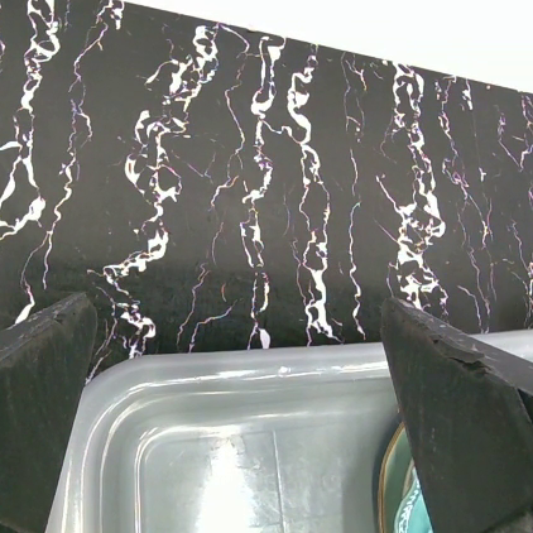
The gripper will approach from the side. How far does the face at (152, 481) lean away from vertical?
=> Approximately 86 degrees.
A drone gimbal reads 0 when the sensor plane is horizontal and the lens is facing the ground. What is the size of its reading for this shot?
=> Approximately 24 degrees.
